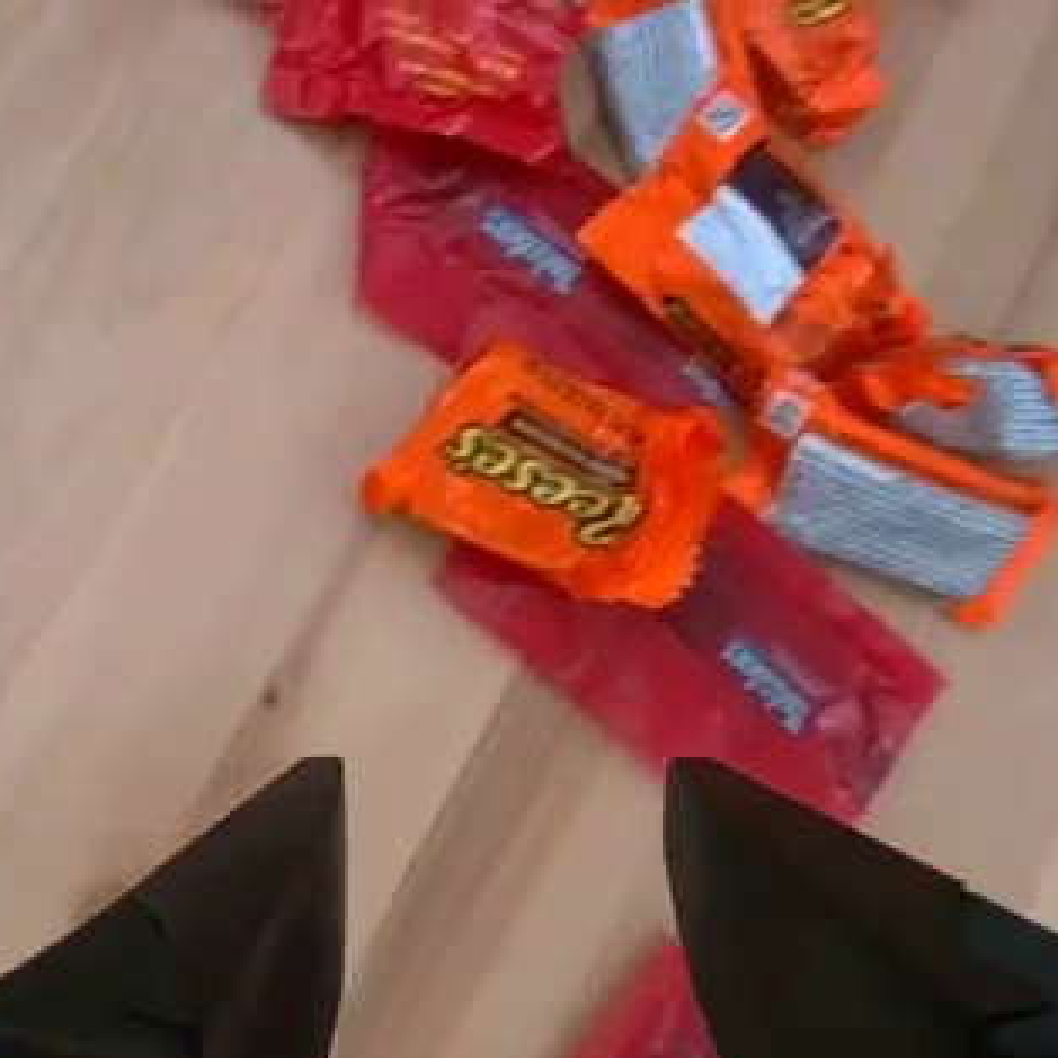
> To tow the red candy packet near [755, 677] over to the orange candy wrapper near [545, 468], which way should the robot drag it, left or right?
Left.
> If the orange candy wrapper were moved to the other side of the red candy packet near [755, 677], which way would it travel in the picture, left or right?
Right.
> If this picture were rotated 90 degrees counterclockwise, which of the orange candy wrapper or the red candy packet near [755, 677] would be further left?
The orange candy wrapper.
